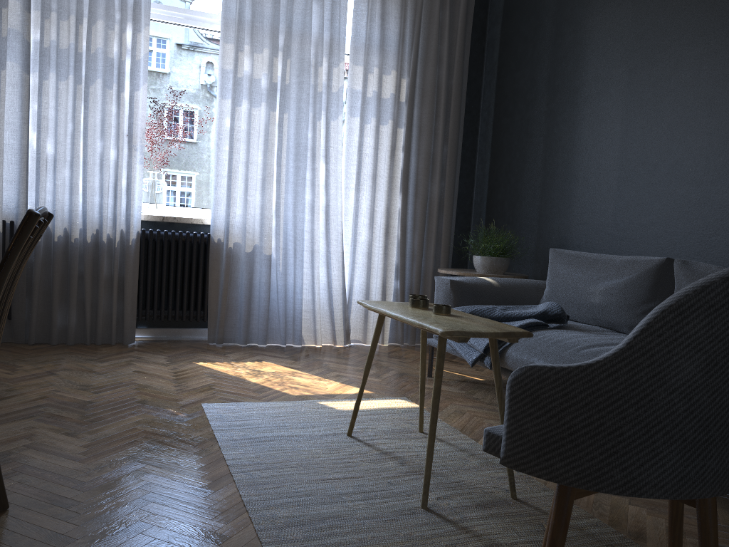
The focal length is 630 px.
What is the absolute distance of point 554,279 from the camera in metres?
3.48

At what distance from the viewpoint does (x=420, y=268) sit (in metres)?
4.70

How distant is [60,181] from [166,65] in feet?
3.74

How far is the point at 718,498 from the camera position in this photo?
2.12m

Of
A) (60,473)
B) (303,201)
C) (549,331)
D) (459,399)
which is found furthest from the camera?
(303,201)

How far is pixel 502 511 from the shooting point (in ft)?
6.21

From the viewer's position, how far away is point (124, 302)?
3.99 m

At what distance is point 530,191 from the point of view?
4.36m

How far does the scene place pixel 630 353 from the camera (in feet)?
3.74

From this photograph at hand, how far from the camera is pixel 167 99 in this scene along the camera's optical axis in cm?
411

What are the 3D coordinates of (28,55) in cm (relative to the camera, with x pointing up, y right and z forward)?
(133, -196, 368)

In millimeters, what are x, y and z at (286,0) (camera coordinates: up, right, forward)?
(1884, -519, 4201)

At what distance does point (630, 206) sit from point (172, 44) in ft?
10.4

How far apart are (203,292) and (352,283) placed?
1.03 meters

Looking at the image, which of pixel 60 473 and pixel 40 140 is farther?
pixel 40 140

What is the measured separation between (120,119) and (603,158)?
2907 mm

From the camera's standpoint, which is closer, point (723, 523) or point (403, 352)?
point (723, 523)

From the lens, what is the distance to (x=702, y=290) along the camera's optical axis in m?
1.11

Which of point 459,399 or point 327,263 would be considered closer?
point 459,399

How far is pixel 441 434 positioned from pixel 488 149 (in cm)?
288

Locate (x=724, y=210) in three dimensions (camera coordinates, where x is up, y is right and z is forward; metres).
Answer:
(0.34, 1.68, 2.95)

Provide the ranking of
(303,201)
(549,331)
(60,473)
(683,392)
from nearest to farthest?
(683,392), (60,473), (549,331), (303,201)

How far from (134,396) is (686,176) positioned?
9.41 feet
